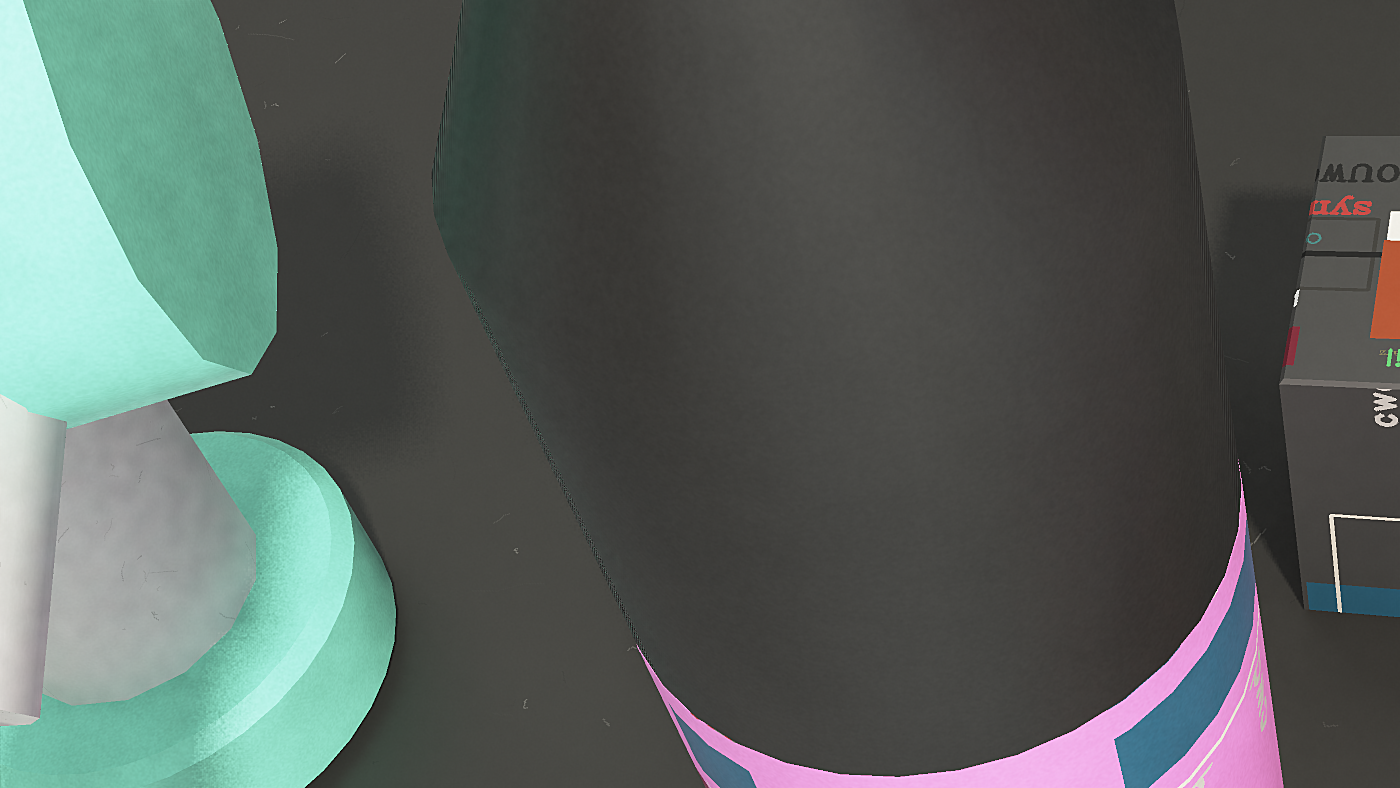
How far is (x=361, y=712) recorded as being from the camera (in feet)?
1.653

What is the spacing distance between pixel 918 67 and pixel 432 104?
467 millimetres

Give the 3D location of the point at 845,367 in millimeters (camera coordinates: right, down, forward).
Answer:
(15, -3, 222)

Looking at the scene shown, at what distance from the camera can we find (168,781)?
18.66 inches

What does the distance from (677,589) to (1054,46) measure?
81mm

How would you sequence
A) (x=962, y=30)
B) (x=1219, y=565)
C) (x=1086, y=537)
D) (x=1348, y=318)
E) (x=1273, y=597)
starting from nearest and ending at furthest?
1. (x=962, y=30)
2. (x=1086, y=537)
3. (x=1219, y=565)
4. (x=1348, y=318)
5. (x=1273, y=597)

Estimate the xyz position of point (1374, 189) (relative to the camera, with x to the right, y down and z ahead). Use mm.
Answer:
(135, -41, 437)

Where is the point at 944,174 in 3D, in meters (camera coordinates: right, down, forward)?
(0.024, -0.022, 0.217)

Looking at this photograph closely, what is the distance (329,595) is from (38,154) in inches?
10.24

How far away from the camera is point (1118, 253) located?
0.756ft

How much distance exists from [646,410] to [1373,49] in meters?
0.396

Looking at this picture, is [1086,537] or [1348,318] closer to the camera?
[1086,537]

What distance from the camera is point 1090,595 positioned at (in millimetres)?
259

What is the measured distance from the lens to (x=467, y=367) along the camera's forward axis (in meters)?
0.582

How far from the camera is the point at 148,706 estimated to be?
0.483 metres

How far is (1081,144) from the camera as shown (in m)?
0.223

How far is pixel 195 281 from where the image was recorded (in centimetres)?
27.4

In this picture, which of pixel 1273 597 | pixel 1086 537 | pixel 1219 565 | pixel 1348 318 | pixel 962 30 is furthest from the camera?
pixel 1273 597

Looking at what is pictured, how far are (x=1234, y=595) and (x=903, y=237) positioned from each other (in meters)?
0.099

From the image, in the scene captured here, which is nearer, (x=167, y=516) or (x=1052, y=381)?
(x=1052, y=381)

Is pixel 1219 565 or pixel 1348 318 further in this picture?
pixel 1348 318

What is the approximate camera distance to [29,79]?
243mm

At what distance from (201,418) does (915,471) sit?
0.396m
